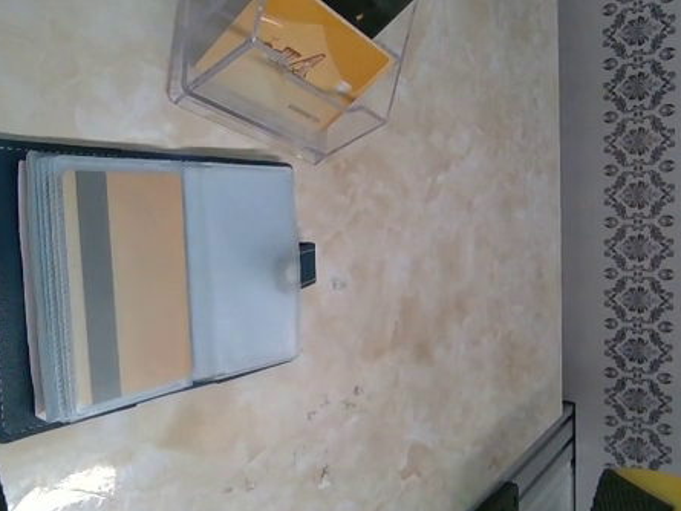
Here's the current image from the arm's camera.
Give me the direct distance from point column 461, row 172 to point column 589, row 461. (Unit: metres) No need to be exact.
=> Around 0.46 metres.
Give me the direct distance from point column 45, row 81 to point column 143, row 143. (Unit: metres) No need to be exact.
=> Around 0.05 metres.
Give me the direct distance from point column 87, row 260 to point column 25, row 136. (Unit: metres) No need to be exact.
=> Around 0.05 metres.
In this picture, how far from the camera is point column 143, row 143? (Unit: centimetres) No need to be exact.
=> Around 25 centimetres.
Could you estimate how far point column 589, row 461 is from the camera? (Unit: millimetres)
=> Around 755 millimetres.
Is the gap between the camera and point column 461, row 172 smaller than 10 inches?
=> No.
